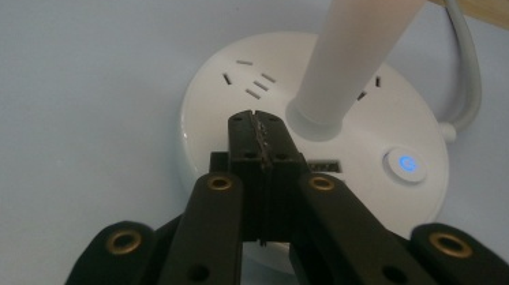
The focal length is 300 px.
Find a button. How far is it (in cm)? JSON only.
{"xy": [405, 167], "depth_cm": 11.6}
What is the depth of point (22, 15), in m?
0.196
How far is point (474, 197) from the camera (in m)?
0.146
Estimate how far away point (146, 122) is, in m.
0.157
